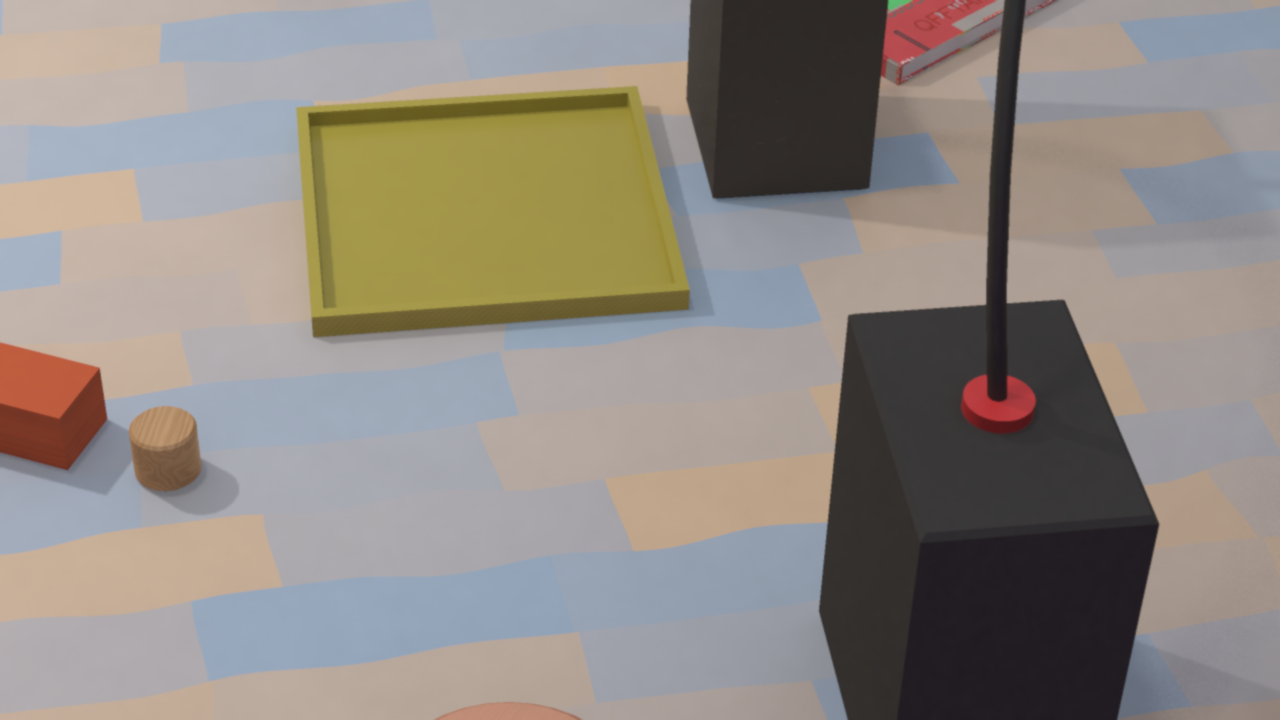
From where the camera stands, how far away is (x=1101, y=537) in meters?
0.738

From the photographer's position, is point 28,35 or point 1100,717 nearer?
point 1100,717

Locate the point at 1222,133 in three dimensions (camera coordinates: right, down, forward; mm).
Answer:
(263, -102, 1134)

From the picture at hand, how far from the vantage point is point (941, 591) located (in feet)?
2.438

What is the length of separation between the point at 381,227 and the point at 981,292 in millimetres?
253

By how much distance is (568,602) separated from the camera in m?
0.899

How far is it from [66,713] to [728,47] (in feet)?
1.263

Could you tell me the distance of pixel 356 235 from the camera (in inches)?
41.57

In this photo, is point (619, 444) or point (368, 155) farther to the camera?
point (368, 155)

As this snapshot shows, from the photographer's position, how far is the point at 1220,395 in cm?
99.5

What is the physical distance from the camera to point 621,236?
1.060 metres

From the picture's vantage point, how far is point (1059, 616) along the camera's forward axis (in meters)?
0.757

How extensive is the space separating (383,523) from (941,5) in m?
0.421

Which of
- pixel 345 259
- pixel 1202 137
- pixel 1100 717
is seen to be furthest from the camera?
pixel 1202 137

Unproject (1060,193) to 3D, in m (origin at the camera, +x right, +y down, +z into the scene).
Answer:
(0.183, -0.073, 1.096)

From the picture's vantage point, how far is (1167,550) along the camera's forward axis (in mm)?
927

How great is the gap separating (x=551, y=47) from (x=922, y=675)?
49.2 cm
